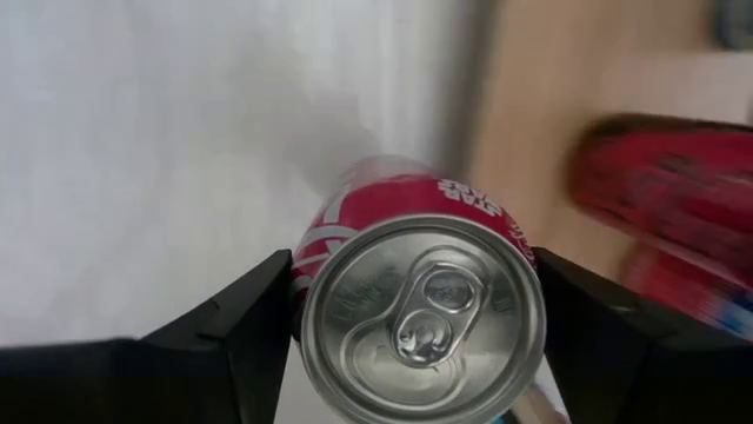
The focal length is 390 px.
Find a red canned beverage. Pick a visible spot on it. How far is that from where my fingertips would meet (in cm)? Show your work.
Where the fingertips would meet: pixel (411, 278), depth ≈ 10.9 cm
Red canned beverage: pixel (662, 169), depth ≈ 19.1 cm
Forward = object depth − fingertip depth = 19.1 − 10.9 = 8.2 cm
Right of the fingertips ≈ 13.5 cm
Down from the fingertips ≈ -4.1 cm
Total distance = √(forward² + right² + down²) = √(8.2² + 13.5² + (-4.1)²) = 16.3 cm
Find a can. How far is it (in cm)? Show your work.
Location: (419, 302)
Opposite edges: (293, 290), (540, 290)
Size in the image = 540 − 293 = 247 px
Real size ≈ 5.7 cm
Distance from the camera = focal length × real size ÷ size in the image = 390 × 5.7 ÷ 247 = 9.0 cm
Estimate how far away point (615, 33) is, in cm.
20.9
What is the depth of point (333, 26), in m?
0.215
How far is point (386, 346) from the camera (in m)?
0.085
